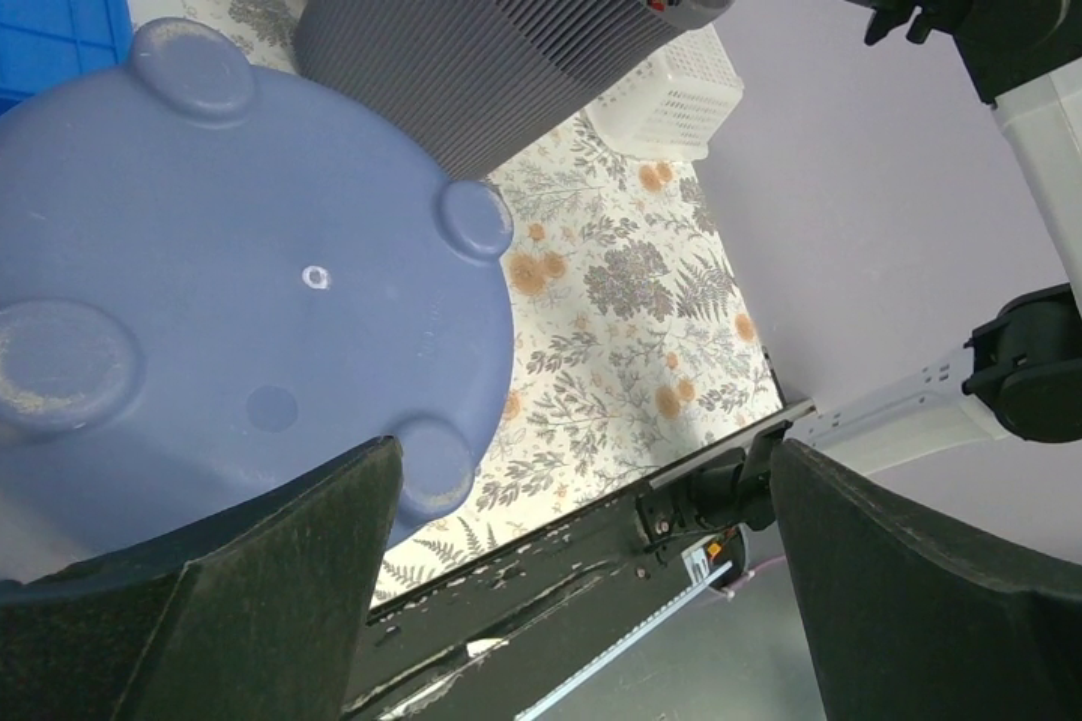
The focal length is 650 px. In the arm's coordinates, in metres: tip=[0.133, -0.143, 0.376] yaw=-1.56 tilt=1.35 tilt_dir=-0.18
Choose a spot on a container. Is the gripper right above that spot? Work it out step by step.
Container: pixel (233, 299)
Spot straight below the gripper: (401, 511)
Gap right in the image ≈ -0.065 m
Gap up in the image ≈ 0.058 m
Image right, in the arm's axes = (cos(yaw), sin(yaw)) = (cos(-1.56), sin(-1.56)) = (0.011, -1.000)
Image up, in the arm's axes = (-sin(yaw), cos(yaw)) = (1.000, 0.011)
Move = gap right * image right + gap up * image up = -0.065 * (0.011, -1.000) + 0.058 * (1.000, 0.011) = (0.057, 0.066) m
New position = tip + move = (0.133, -0.143) + (0.057, 0.066) = (0.190, -0.077) m
Length of the move = sqrt(0.057^2 + 0.066^2) = 0.087 m
Lined up (within 0.02 m)? 0.087 >= 0.02, so no
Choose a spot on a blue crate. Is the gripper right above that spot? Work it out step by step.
Blue crate: pixel (29, 41)
Spot straight below the gripper: (401, 511)
Gap right in the image ≈ -0.170 m
Gap up in the image ≈ 0.259 m
Image right, in the arm's axes = (cos(yaw), sin(yaw)) = (cos(-1.56), sin(-1.56)) = (0.011, -1.000)
Image up, in the arm's axes = (-sin(yaw), cos(yaw)) = (1.000, 0.011)
Move = gap right * image right + gap up * image up = -0.170 * (0.011, -1.000) + 0.259 * (1.000, 0.011) = (0.257, 0.173) m
New position = tip + move = (0.133, -0.143) + (0.257, 0.173) = (0.390, 0.030) m
Length of the move = sqrt(0.257^2 + 0.173^2) = 0.310 m
Lined up (within 0.02 m)? 0.310 >= 0.02, so no
